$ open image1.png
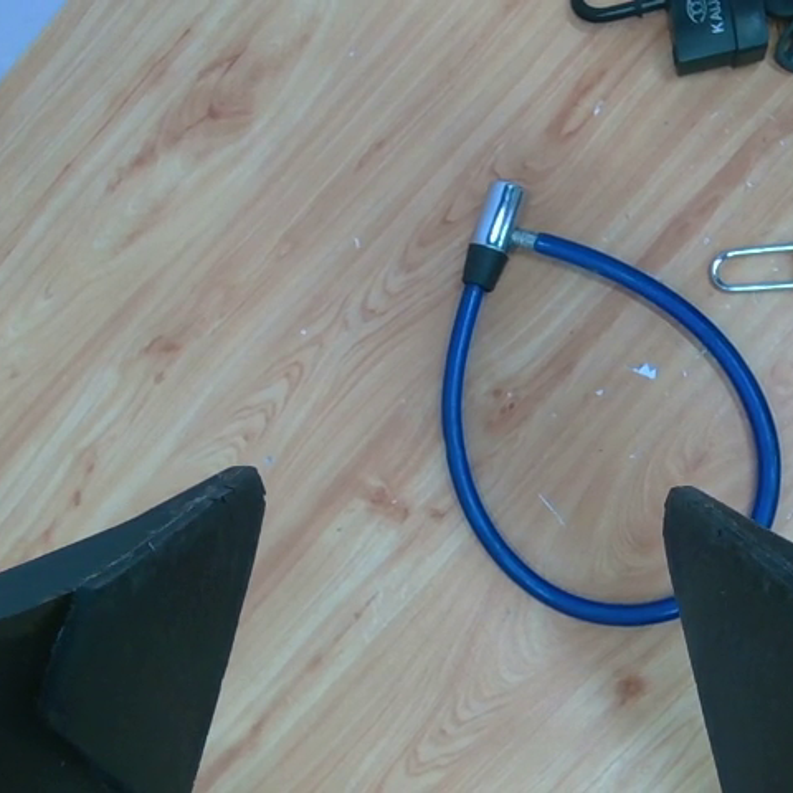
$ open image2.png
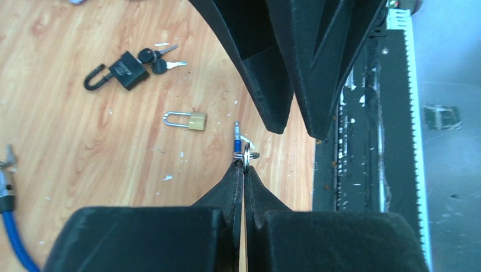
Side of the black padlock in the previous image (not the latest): right.
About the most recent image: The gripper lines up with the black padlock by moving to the left.
